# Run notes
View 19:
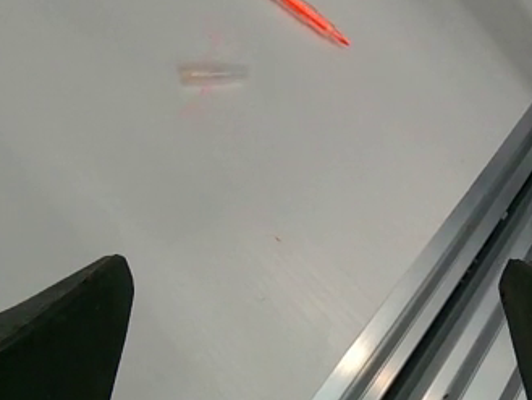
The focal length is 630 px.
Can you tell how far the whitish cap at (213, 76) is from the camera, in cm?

30.4

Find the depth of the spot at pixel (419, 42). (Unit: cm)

38.3

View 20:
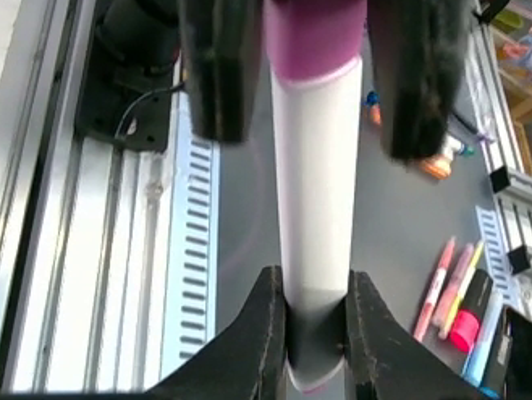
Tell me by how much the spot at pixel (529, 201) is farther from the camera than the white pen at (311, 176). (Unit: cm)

68.0

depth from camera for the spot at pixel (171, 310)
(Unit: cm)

45.1

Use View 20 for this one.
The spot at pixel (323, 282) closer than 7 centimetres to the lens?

No.

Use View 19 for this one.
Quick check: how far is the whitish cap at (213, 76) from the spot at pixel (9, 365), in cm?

22.2

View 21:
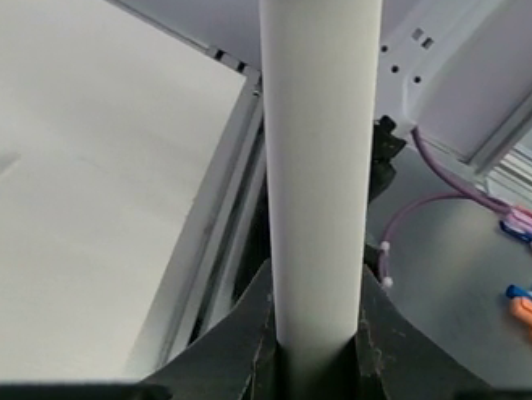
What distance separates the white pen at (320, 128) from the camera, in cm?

7.2

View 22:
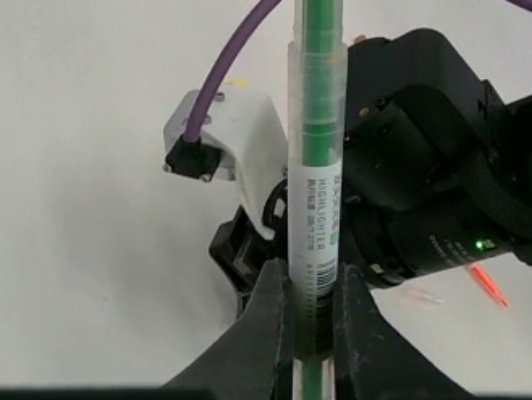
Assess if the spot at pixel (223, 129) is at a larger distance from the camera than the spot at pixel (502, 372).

No.

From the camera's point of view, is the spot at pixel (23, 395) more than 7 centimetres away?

No.

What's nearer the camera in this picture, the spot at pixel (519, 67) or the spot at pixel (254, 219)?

spot at pixel (254, 219)

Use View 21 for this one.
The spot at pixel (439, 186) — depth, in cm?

76.9

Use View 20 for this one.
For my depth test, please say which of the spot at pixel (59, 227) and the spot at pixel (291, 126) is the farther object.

spot at pixel (59, 227)

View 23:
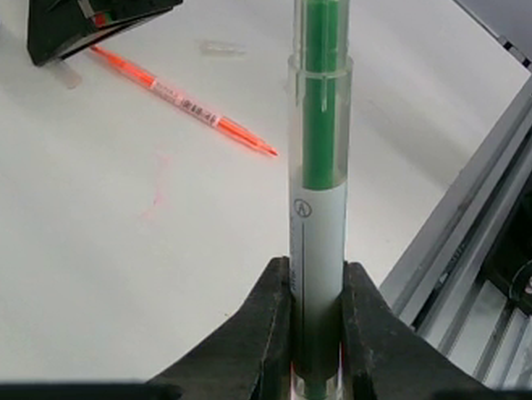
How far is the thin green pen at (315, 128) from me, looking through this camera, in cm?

10.2

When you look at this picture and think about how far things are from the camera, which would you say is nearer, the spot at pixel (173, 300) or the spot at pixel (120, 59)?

spot at pixel (173, 300)

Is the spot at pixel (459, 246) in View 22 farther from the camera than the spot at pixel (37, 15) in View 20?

No.

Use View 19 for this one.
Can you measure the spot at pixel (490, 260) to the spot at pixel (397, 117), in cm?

10.0

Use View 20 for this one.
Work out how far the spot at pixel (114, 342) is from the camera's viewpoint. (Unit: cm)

42.0

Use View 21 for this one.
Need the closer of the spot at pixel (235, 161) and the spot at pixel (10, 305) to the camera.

spot at pixel (10, 305)

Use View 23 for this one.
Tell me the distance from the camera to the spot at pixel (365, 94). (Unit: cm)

51.7

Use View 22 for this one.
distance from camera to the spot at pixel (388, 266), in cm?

30.9

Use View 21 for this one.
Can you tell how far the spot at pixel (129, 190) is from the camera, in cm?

52.4

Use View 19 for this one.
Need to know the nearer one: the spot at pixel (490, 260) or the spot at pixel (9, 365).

spot at pixel (9, 365)

